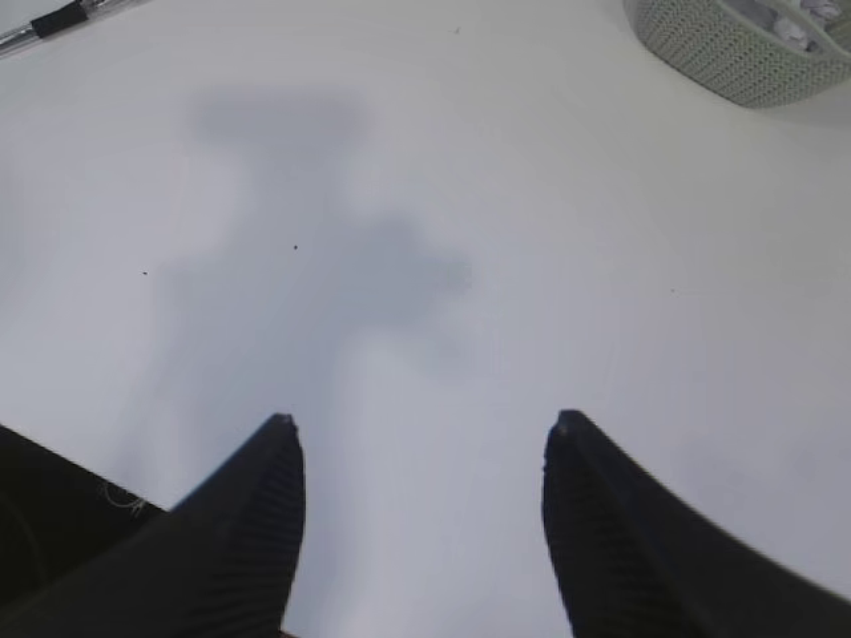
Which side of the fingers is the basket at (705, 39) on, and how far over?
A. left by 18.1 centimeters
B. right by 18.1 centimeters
B
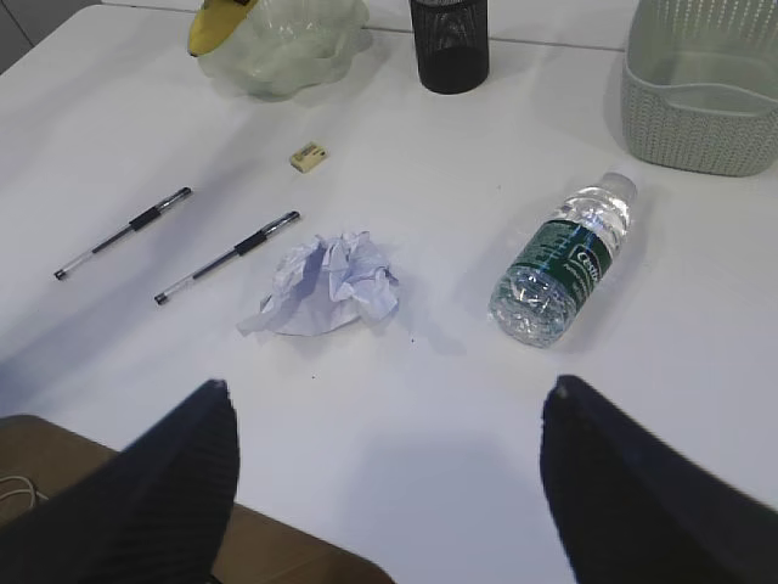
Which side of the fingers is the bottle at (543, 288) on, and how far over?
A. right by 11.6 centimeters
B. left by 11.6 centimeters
A
